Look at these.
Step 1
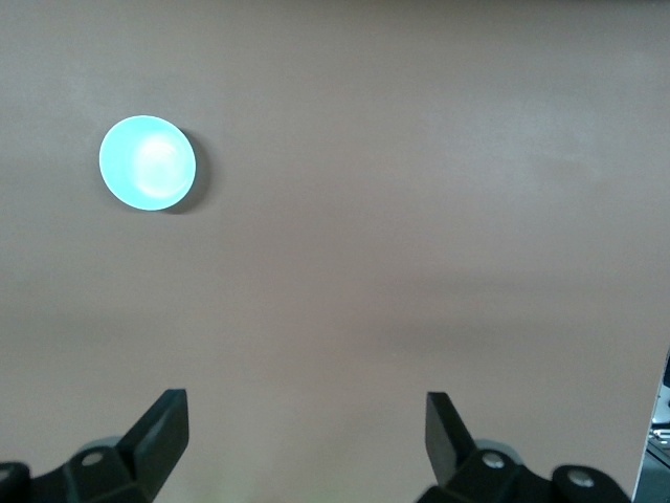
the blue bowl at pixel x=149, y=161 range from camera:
56 cm
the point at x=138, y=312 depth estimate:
60 cm
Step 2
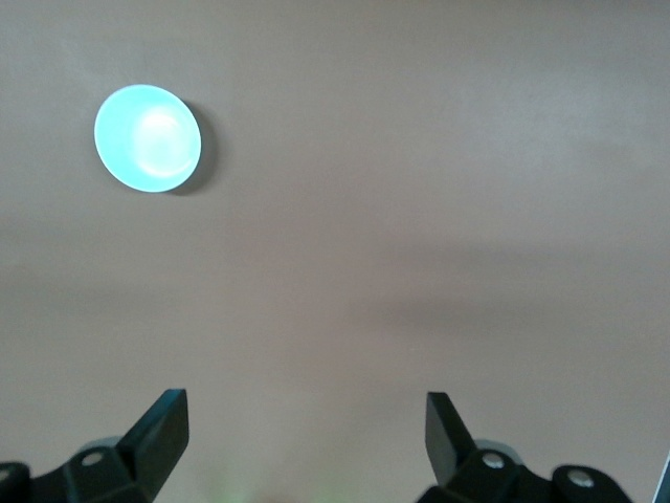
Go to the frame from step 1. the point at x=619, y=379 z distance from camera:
69 cm
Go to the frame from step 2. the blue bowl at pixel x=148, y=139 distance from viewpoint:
51 cm
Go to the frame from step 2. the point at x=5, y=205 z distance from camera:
52 cm
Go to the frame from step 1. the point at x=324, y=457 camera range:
67 cm
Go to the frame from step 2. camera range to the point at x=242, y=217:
54 cm
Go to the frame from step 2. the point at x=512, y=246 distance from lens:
58 cm
